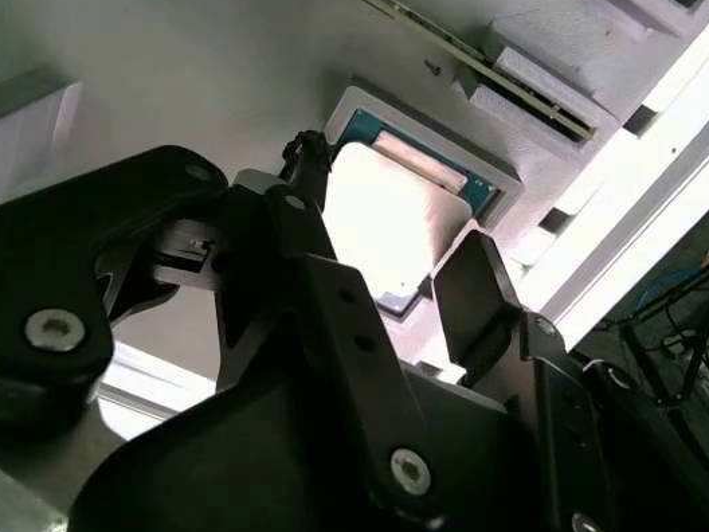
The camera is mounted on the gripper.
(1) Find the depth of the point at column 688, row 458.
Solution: 9.8 cm
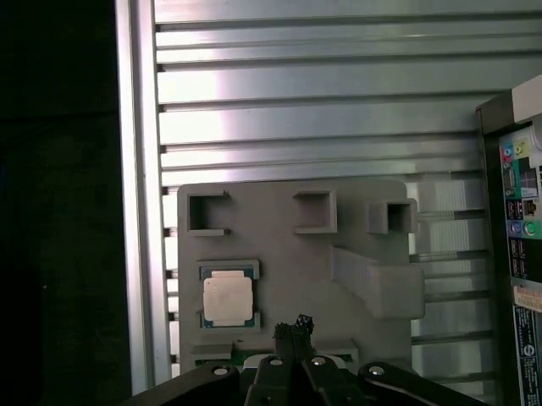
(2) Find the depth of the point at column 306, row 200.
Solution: 31.7 cm
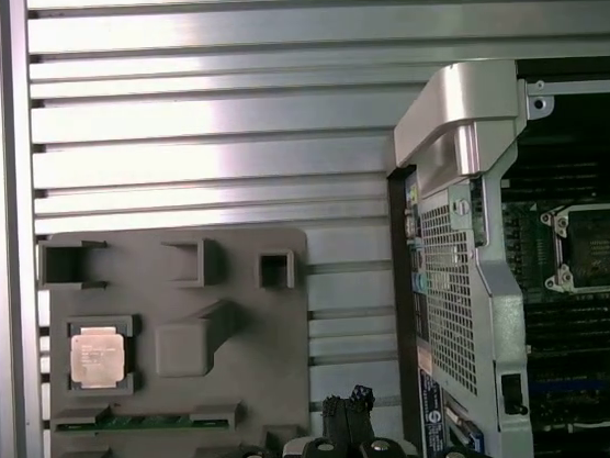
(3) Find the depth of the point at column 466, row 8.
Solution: 39.5 cm
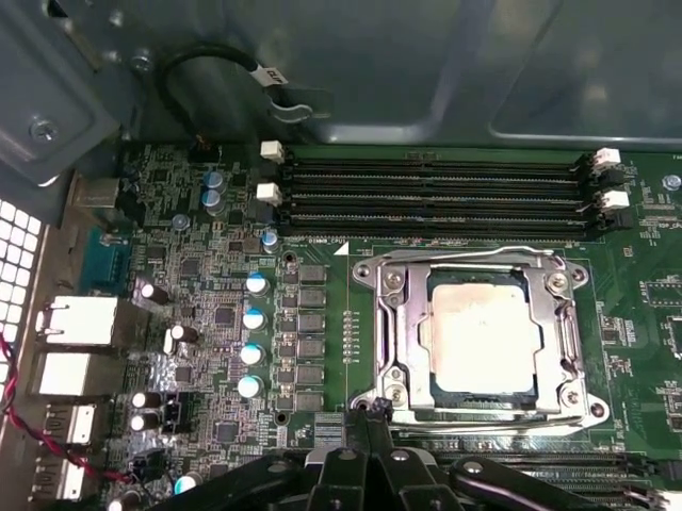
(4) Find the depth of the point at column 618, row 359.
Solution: 17.6 cm
